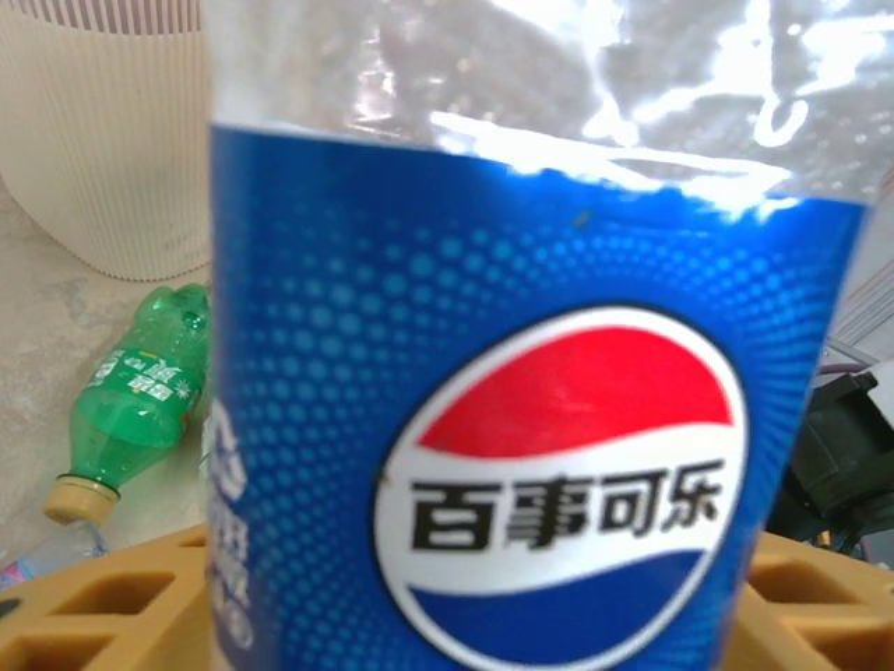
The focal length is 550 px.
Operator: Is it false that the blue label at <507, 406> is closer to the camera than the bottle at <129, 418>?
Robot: No
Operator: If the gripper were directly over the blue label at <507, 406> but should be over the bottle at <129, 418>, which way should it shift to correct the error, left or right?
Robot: Left
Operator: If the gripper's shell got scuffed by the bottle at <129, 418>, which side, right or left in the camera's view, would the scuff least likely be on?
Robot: Right
